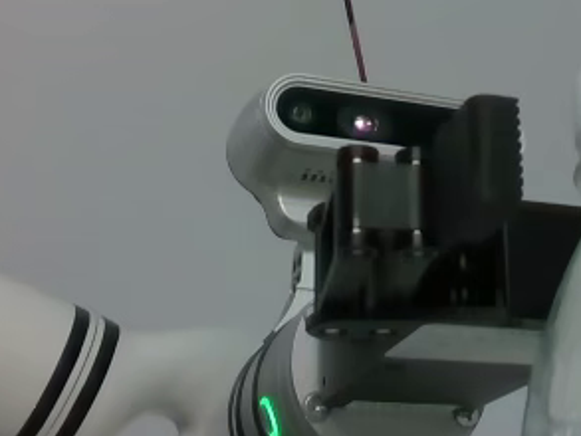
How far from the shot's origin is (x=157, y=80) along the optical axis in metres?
0.744

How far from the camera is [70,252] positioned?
0.764 metres

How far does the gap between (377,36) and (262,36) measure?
2.80 inches

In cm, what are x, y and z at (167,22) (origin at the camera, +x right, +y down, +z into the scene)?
(-7.4, -11.8, 73.7)

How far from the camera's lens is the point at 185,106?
748mm

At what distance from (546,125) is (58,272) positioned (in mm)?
319

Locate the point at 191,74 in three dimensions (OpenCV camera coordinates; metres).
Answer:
(-0.060, -0.088, 0.744)

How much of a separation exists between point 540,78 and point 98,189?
285 mm

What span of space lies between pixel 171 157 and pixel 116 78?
0.058 m

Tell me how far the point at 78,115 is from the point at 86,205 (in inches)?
2.17

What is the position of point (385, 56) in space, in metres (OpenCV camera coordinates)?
(0.059, -0.101, 0.748)

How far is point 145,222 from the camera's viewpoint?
0.761 meters

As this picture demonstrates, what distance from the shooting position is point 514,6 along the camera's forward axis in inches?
29.20

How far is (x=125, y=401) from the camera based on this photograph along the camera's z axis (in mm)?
465

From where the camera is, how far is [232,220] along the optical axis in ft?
2.499

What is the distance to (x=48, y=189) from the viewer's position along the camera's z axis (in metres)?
0.756

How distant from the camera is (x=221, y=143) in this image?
0.753 meters
